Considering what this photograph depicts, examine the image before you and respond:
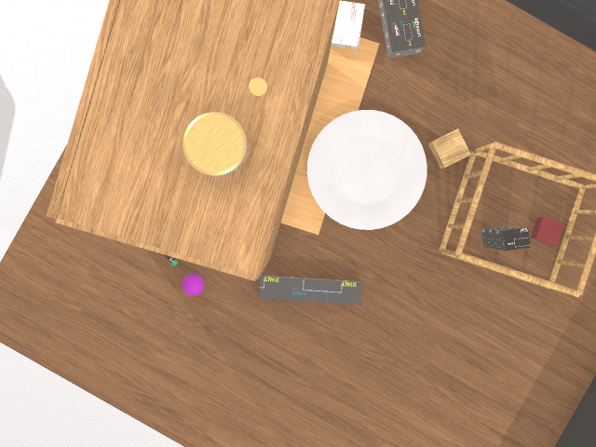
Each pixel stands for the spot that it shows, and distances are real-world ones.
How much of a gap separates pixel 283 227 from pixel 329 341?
240mm

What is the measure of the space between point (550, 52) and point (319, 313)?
26.86 inches

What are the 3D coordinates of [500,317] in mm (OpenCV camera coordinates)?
(397, 184, 1862)

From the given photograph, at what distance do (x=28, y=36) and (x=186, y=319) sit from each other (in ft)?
3.678

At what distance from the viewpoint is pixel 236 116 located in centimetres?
129.8

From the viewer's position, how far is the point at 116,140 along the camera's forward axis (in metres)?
1.298

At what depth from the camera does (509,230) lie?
1.665 metres

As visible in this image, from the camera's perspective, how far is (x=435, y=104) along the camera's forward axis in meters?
1.858

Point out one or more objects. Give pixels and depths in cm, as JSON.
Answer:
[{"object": "cube", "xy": [449, 149], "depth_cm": 180.4}, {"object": "ball", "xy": [193, 284], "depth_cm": 181.9}]

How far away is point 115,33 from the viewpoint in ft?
4.255

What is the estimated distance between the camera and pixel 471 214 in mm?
1659

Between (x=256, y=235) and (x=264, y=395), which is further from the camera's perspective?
(x=264, y=395)

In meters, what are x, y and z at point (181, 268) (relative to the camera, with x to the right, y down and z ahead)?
(-0.229, 0.089, 1.861)

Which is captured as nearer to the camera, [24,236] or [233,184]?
[233,184]

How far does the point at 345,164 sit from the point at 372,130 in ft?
0.271

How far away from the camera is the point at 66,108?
8.455 feet

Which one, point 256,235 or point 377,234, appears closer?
point 256,235

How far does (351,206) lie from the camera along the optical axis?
72.86 inches
